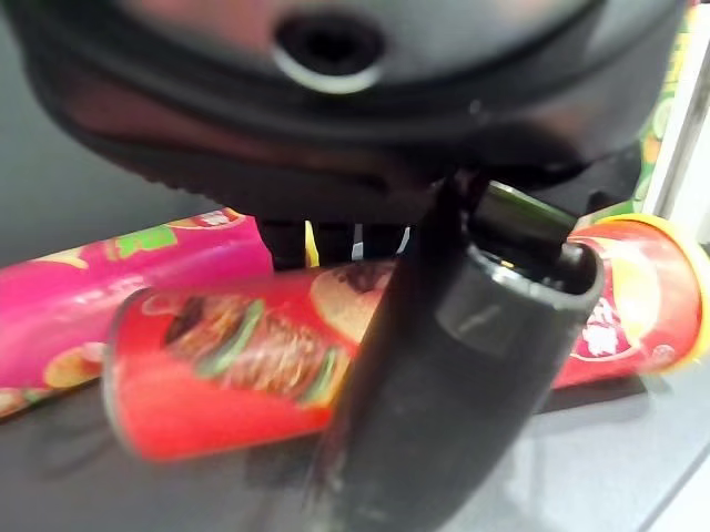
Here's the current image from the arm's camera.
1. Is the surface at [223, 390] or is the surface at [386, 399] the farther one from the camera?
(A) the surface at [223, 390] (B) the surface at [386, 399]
A
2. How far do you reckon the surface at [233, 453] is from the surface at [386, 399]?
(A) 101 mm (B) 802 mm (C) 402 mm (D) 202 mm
A
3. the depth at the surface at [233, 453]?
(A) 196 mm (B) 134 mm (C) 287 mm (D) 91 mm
B
